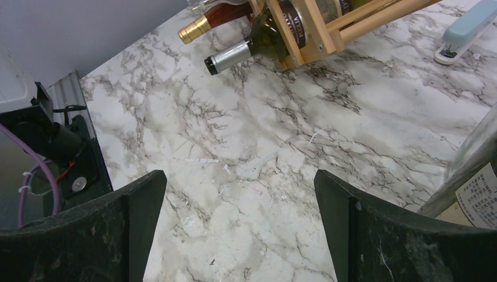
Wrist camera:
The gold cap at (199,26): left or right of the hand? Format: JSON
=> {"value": "left"}
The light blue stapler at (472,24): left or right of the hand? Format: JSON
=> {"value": "right"}
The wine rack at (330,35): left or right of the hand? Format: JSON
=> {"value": "right"}
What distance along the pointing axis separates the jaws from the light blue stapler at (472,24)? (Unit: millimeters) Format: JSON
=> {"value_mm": 250}
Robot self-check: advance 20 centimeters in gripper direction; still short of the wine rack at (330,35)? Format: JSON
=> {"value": false}
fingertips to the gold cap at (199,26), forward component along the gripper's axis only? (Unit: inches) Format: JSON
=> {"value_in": 15.6}
